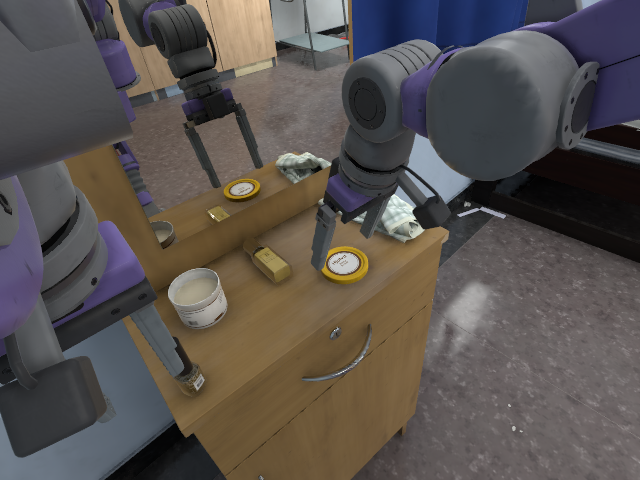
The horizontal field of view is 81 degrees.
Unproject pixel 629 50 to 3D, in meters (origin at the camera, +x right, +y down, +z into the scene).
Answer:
(0.163, -0.100, 0.198)

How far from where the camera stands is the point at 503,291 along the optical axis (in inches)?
56.86

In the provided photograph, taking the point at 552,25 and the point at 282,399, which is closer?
the point at 552,25

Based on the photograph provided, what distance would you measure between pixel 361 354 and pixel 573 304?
1217 mm

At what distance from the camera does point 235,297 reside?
1.699 ft

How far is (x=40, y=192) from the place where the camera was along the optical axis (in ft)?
0.462

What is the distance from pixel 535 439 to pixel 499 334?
34.6 centimetres

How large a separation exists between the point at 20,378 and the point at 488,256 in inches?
66.29

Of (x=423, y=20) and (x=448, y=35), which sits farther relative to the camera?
(x=448, y=35)

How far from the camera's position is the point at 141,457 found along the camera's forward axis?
1.043 metres

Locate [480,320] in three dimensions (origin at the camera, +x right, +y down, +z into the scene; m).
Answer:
(0.578, 0.290, 1.354)

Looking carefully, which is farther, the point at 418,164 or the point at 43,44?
the point at 418,164

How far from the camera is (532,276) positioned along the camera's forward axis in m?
1.488

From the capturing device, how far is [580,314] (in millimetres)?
1335

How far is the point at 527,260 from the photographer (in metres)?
1.556

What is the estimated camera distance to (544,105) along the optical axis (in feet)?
0.647

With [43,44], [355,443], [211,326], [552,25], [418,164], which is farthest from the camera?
[418,164]

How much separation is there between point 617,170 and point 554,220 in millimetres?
322

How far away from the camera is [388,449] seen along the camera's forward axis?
1056 millimetres

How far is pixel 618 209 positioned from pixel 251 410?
6.529ft

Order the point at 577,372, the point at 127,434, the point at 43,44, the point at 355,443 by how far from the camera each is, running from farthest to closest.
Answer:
the point at 577,372 > the point at 127,434 > the point at 355,443 > the point at 43,44

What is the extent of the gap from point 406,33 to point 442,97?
801 mm

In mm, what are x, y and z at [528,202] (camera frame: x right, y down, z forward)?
(1027, -185, 1850)
